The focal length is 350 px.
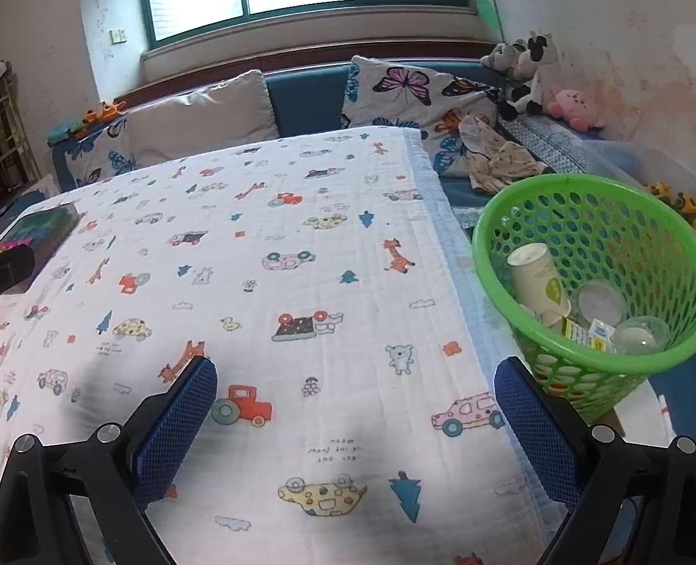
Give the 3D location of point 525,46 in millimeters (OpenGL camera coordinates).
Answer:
(781, 1027, -1111)

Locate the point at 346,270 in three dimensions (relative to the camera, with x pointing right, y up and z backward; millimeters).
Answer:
(-2, 11, -323)

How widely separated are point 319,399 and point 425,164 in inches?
15.11

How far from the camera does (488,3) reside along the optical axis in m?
1.14

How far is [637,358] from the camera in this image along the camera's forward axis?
175mm

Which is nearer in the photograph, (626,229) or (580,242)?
(626,229)

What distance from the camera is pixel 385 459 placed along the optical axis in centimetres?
19.0

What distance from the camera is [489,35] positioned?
142.1cm

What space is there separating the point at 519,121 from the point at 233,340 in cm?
129.0

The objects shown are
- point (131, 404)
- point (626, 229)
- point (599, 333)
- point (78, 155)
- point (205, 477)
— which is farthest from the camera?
point (78, 155)

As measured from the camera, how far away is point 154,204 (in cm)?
48.7

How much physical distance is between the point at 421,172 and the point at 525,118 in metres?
0.94

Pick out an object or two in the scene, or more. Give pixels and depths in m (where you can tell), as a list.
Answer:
- green mesh basket (600, 213)
- clear toy bin (690, 203)
- paper cup (535, 272): 0.342 m

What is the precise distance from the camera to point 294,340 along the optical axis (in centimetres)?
26.7

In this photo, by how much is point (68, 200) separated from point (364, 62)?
108.4 centimetres

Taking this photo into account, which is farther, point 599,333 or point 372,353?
point 599,333

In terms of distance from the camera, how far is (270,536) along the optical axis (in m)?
0.16

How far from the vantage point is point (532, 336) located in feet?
0.72
